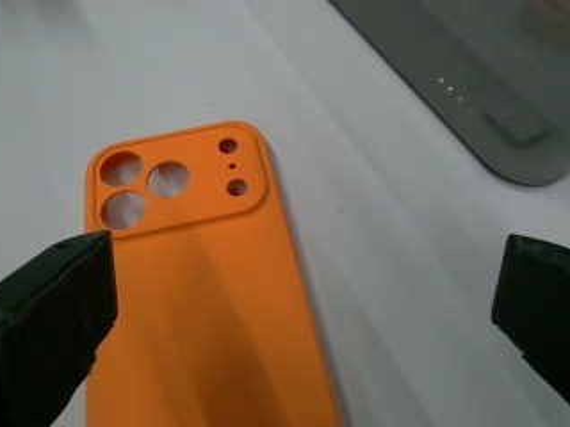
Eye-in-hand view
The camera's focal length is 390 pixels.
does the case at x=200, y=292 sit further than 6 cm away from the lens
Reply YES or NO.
YES

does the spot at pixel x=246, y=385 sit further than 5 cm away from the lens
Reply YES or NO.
YES

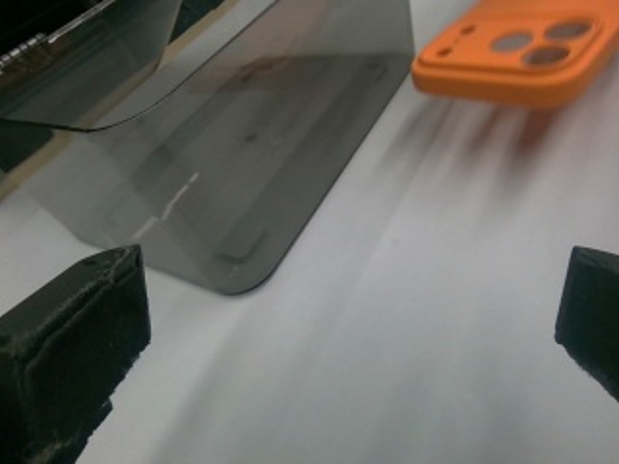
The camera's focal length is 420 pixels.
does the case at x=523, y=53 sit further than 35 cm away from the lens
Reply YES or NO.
NO

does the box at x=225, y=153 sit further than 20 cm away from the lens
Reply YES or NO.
NO

